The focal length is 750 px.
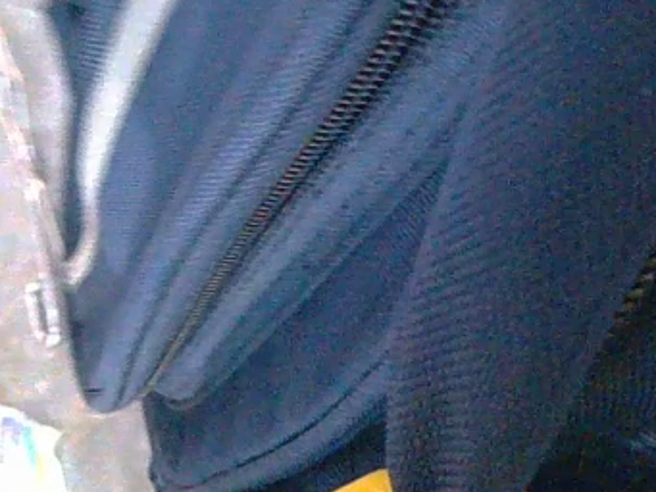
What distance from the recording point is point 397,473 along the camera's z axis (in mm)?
73

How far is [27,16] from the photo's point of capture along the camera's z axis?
49.4 cm

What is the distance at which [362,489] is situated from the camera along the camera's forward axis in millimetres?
87

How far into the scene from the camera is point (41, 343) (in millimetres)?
525

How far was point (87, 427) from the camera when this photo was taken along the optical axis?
479 mm

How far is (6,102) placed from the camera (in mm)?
535

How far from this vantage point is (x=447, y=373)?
0.069 m
